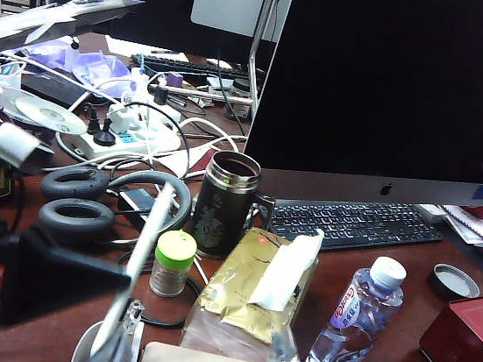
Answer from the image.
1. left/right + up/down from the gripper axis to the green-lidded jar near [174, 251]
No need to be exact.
left by 3 inches / down by 10 inches
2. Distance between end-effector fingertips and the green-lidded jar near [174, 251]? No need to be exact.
16 inches
